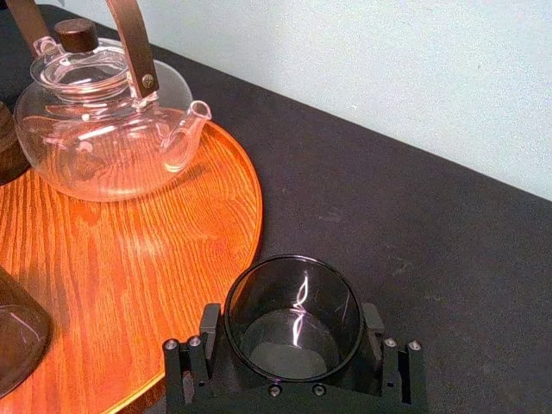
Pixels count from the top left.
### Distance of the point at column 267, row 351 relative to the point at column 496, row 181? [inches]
About 10.4 inches apart.

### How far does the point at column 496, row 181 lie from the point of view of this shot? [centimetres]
Its depth is about 31.4 centimetres.

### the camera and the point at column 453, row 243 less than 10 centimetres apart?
No

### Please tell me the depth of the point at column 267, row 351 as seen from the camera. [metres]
Maybe 0.191 metres.

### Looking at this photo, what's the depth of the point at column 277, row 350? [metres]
0.191 metres.

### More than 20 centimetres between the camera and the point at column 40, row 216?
Yes

